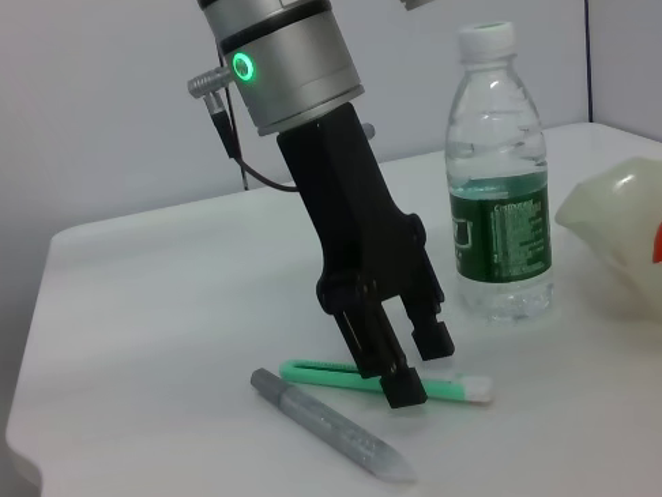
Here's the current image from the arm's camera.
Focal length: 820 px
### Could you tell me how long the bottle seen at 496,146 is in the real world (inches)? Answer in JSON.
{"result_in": 6.9}

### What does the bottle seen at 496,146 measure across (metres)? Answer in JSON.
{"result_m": 0.058}

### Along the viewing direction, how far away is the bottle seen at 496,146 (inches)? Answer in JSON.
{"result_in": 18.6}

